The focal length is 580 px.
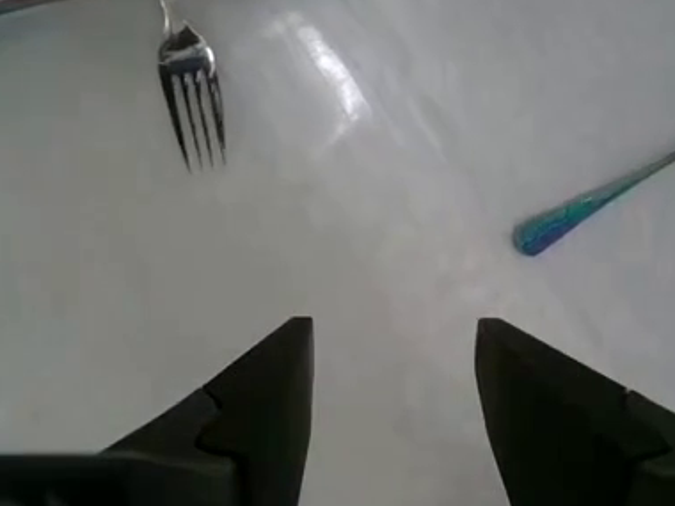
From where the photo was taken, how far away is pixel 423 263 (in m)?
0.289

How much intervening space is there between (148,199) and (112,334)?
6.6 cm

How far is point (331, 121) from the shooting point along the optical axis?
0.278 metres

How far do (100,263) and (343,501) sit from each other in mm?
169

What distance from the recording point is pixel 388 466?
0.971ft

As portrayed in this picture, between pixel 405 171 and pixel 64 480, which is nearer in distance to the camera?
pixel 64 480

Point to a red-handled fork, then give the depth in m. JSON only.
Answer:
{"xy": [189, 100], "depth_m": 0.269}

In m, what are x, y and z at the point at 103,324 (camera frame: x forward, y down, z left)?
(0.273, 0.034, 0.111)

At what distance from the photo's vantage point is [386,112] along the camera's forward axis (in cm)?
28.1

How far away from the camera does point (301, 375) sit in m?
0.096

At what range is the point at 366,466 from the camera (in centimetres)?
29.5

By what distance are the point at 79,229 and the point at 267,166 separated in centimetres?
9.3

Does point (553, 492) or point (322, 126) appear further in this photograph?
point (322, 126)

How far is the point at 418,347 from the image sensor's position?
0.960ft

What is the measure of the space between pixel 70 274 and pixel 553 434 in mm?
247

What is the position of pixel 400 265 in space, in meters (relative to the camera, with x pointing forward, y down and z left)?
(0.288, 0.006, -0.032)

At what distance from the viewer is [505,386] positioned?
0.092 metres

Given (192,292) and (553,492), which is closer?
(553,492)

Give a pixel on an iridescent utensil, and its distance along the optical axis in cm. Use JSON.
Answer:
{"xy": [36, 2], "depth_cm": 25.8}
